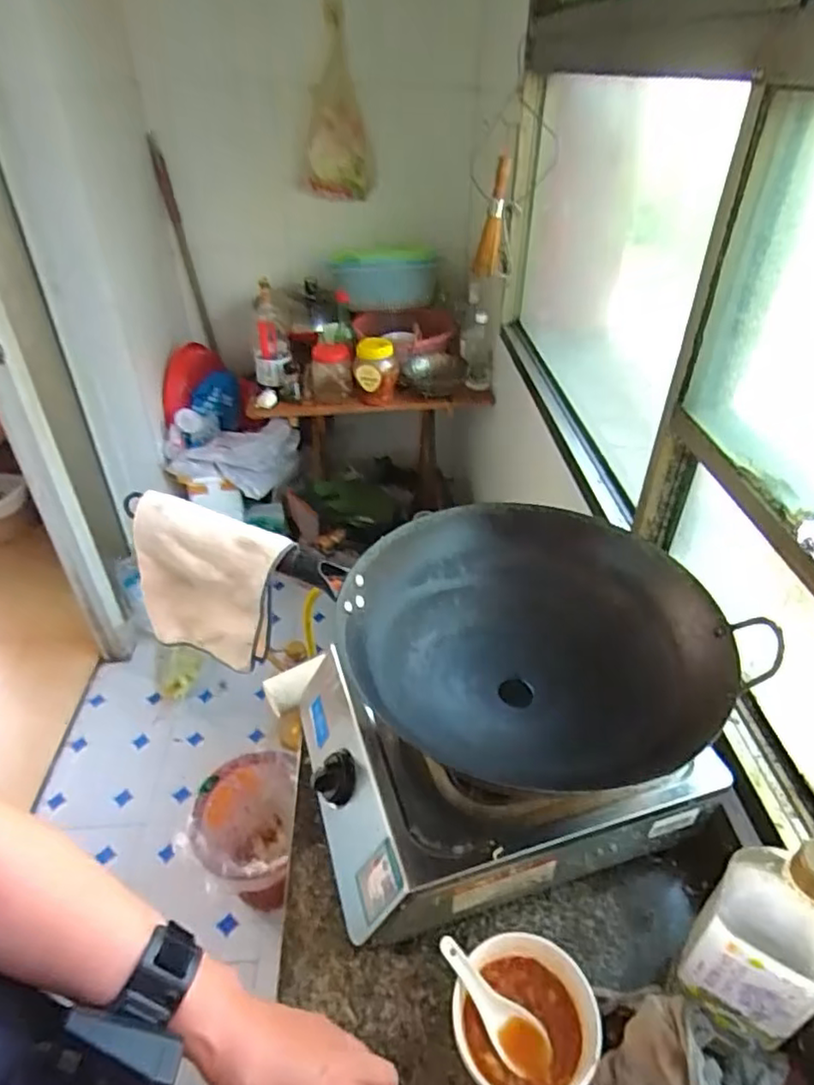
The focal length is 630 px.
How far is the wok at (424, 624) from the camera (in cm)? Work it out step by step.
Edges: (149, 624), (786, 645)
Actual size across the line of sight ≈ 63.3 cm
Apparent size = sqrt((786 - 149)^2 + (645 - 624)^2) = 637 px
Distance = focal length * actual size / apparent size = 630 * 63.3 / 637 = 62.6 cm
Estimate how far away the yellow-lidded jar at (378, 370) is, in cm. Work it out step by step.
Edges: (376, 336), (376, 404)
Actual size across the line of sight ≈ 17.8 cm
Apparent size = 404 - 336 = 68 px
Distance = focal length * actual size / apparent size = 630 * 17.8 / 68 = 164.9 cm
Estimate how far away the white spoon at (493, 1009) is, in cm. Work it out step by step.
Edges: (450, 936), (544, 1084)
Actual size across the line of sight ≈ 14.4 cm
Apparent size = sqrt((544 - 450)^2 + (1084 - 936)^2) = 175 px
Distance = focal length * actual size / apparent size = 630 * 14.4 / 175 = 51.8 cm
